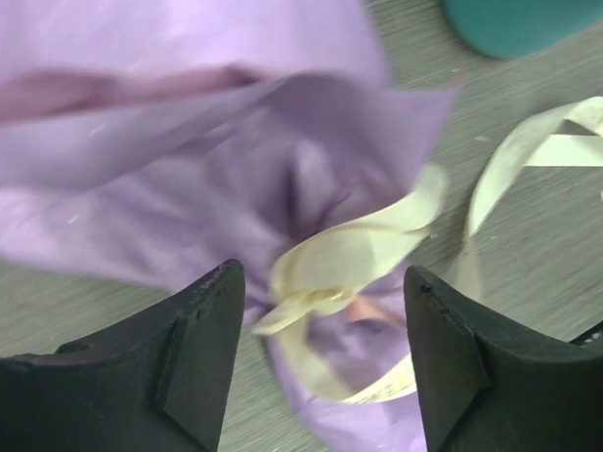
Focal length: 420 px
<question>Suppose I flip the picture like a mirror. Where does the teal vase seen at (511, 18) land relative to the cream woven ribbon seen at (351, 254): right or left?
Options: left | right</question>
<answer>left</answer>
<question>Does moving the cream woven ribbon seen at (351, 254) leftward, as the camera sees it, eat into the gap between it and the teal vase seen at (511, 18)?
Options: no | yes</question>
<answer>no</answer>
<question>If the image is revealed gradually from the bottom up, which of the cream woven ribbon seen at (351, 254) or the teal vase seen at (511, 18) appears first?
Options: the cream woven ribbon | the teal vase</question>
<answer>the cream woven ribbon</answer>
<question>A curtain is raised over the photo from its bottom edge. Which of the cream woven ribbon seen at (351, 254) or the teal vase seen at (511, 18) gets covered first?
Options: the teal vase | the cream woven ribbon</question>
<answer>the cream woven ribbon</answer>
